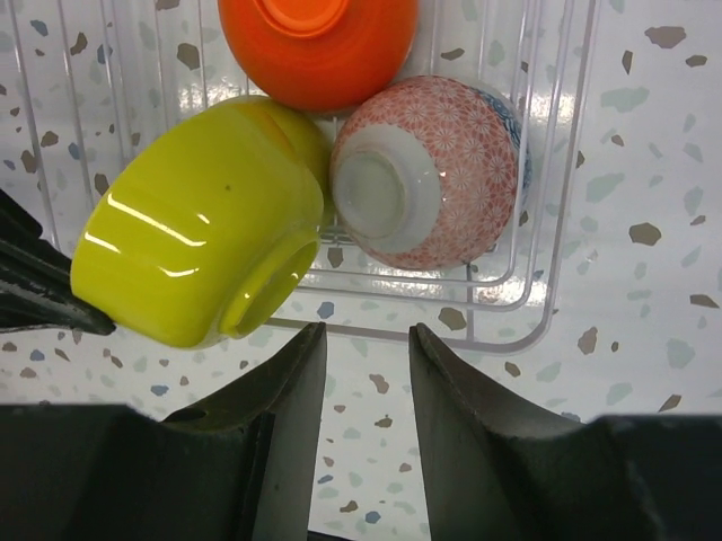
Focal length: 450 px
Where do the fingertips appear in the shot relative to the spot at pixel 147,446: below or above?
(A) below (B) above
B
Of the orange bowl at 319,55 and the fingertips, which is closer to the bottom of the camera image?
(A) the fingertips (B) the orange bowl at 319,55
A
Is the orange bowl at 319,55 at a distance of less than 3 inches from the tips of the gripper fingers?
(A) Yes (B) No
B
